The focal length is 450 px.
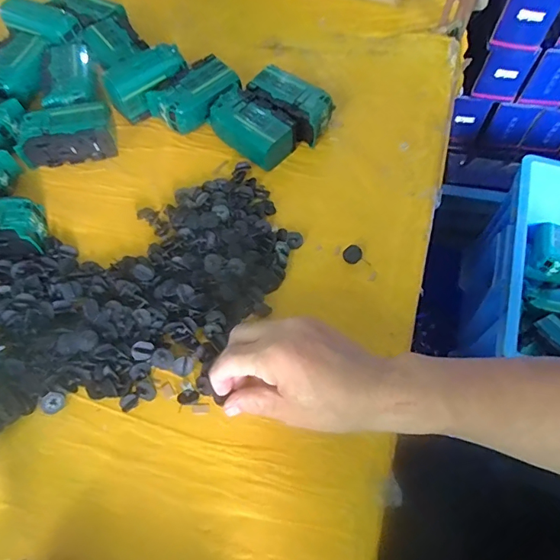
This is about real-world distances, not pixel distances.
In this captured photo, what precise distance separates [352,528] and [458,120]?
73.2 centimetres

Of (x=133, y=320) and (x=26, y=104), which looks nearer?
(x=133, y=320)

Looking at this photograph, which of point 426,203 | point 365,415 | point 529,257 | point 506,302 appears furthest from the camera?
point 529,257

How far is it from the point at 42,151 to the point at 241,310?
275 millimetres

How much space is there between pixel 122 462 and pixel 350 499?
0.592 feet

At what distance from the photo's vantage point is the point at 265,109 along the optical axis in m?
0.47

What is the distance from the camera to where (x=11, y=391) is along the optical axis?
1.213 ft

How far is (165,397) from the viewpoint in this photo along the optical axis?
377mm

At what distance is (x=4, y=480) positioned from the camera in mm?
351

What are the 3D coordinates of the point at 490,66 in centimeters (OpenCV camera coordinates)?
(33.4, -33.9, 71.4)

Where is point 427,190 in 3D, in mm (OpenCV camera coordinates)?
(155, -94, 472)

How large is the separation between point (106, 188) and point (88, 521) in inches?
12.43

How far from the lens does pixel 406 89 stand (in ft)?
1.77

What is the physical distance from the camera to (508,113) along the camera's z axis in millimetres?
786

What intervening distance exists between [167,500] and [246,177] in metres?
0.31

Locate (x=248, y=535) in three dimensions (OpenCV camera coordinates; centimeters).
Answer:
(-2.3, 18.9, 33.2)

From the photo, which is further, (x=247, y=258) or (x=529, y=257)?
(x=529, y=257)

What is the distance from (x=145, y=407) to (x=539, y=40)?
726 millimetres

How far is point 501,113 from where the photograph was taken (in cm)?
79.0

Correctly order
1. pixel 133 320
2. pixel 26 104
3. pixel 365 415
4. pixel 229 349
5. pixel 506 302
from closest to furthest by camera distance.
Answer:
pixel 365 415 → pixel 229 349 → pixel 133 320 → pixel 26 104 → pixel 506 302

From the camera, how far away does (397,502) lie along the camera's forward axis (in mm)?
346

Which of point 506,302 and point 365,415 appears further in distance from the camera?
point 506,302

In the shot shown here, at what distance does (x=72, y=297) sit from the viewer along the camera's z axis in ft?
1.33
